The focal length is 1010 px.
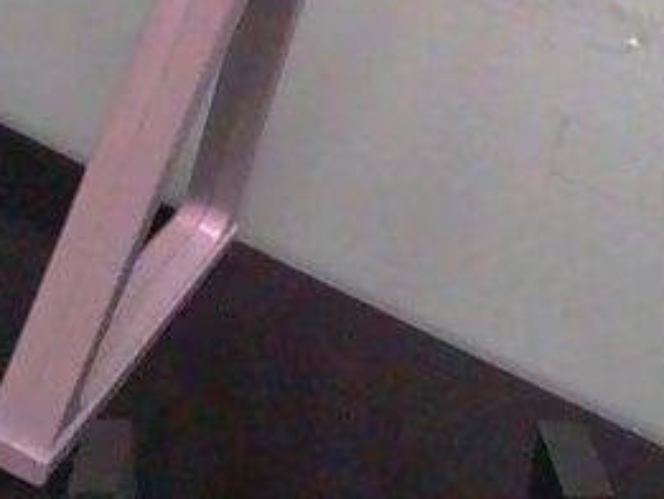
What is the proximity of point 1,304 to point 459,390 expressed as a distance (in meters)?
0.19

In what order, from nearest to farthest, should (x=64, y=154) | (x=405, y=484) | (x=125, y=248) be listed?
(x=125, y=248)
(x=405, y=484)
(x=64, y=154)

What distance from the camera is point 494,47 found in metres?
0.39

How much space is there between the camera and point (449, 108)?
407 mm

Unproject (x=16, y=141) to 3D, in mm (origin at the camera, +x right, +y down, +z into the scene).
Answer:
(-144, -49, 448)

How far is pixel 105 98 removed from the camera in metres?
0.44

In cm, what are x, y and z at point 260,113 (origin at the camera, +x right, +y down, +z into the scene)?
(-2.8, -5.3, 38.3)

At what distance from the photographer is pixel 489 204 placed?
1.385 ft

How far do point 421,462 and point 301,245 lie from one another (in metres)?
0.12

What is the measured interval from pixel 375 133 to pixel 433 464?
0.439 feet

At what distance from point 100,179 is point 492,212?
19.8 centimetres

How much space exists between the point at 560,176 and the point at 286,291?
124 millimetres

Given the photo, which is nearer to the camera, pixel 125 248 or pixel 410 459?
pixel 125 248

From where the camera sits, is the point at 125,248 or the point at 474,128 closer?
the point at 125,248

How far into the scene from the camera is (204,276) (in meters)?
0.42

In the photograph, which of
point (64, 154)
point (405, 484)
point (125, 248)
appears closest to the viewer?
point (125, 248)

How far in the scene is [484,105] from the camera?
0.40 meters

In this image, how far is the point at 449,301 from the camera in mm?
446

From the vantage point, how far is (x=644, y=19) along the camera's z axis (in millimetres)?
375

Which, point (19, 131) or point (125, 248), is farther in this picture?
point (19, 131)

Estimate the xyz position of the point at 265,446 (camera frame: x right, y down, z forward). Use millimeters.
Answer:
(-23, 67, 354)

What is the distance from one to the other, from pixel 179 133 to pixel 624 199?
0.694 ft

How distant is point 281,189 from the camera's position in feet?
1.44
